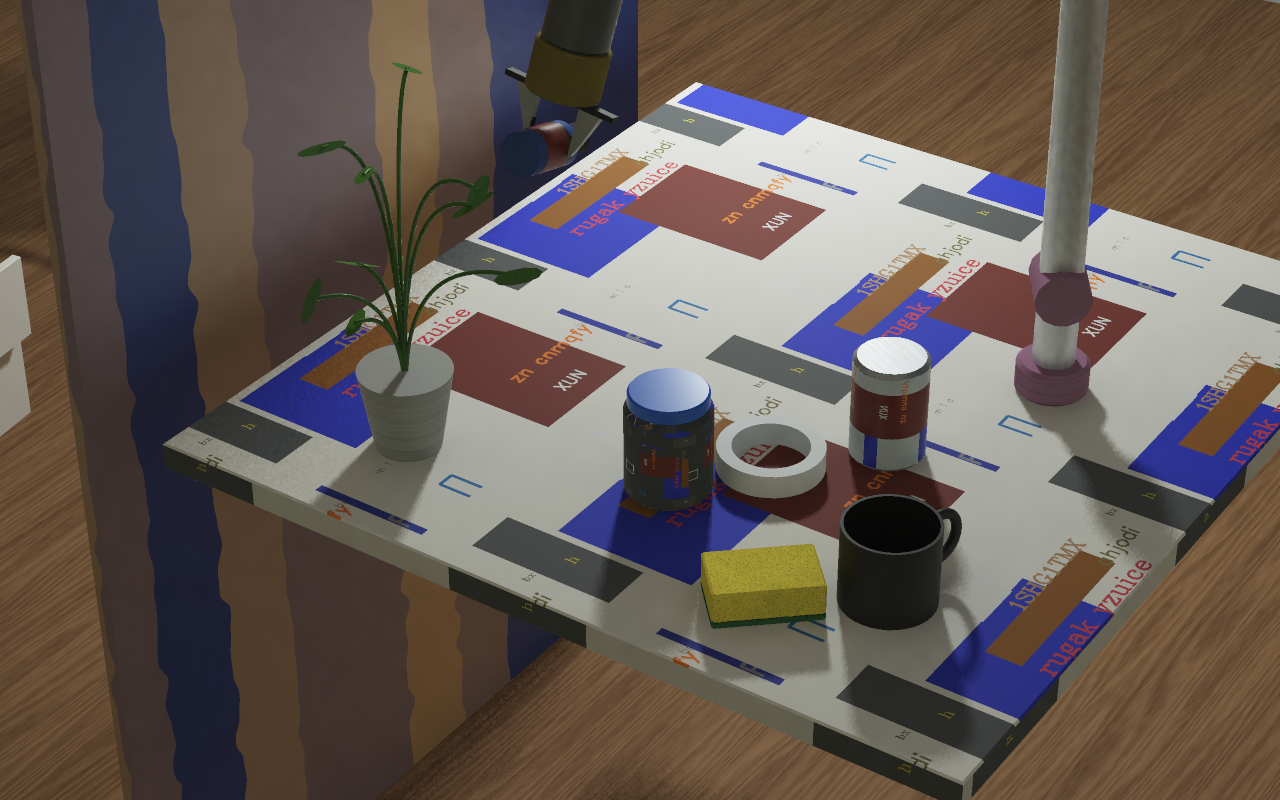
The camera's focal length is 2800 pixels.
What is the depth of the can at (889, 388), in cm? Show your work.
Physical size ≈ 12.7 cm
Edge pixels: (886, 471), (892, 337)
Apparent size = sqrt((892 - 886)^2 + (471 - 337)^2) = 134 px
Distance from the camera = focal length * physical size / apparent size = 2800 * 12.7 / 134 = 265.4 cm
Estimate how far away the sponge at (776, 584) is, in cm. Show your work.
Physical size ≈ 10.7 cm
Edge pixels: (702, 591), (824, 580)
Apparent size = sqrt((824 - 702)^2 + (591 - 580)^2) = 122 px
Distance from the camera = focal length * physical size / apparent size = 2800 * 10.7 / 122 = 245.6 cm
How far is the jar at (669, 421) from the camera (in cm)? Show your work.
Physical size ≈ 13.2 cm
Edge pixels: (669, 368), (669, 510)
Apparent size = 510 - 368 = 142 px
Distance from the camera = focal length * physical size / apparent size = 2800 * 13.2 / 142 = 260.3 cm
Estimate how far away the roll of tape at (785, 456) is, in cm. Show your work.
Physical size ≈ 10.3 cm
Edge pixels: (716, 456), (825, 456)
Apparent size = 825 - 716 = 109 px
Distance from the camera = focal length * physical size / apparent size = 2800 * 10.3 / 109 = 264.6 cm
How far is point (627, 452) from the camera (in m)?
2.594
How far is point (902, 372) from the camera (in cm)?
260.4
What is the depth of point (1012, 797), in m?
3.427
